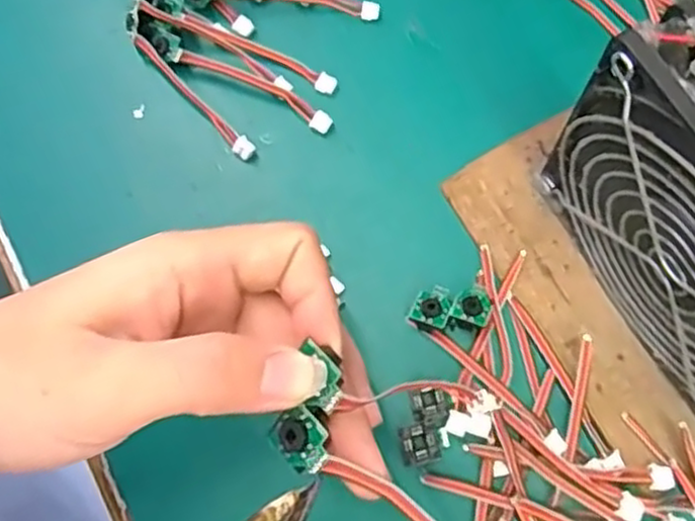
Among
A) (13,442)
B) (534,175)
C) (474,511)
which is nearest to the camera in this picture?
(13,442)

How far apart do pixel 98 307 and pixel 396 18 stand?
199 millimetres

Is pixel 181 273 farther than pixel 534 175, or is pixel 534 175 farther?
pixel 534 175

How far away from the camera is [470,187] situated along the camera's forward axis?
299mm

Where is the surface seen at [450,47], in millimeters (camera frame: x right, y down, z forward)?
(48, -100, 322)

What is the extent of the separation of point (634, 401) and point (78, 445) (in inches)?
7.73

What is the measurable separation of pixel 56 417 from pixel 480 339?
15.7cm

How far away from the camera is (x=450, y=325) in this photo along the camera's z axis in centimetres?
28.7

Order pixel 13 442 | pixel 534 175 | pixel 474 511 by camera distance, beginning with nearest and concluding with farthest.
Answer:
pixel 13 442 < pixel 474 511 < pixel 534 175

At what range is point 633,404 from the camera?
27.7 cm

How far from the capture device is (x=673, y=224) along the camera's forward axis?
0.691 feet

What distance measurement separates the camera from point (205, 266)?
7.83 inches

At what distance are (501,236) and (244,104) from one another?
0.426 ft

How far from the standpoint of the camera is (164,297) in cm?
19.6

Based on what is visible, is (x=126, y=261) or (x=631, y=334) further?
(x=631, y=334)

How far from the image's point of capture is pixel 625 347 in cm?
28.2

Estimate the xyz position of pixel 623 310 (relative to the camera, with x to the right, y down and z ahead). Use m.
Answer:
(0.108, 0.019, 0.277)

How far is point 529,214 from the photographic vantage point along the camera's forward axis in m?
0.295

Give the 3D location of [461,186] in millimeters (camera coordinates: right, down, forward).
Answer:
(48, -32, 299)

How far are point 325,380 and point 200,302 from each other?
40 millimetres

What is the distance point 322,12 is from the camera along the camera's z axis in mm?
327

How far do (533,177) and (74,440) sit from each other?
0.199 m

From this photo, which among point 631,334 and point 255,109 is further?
point 255,109
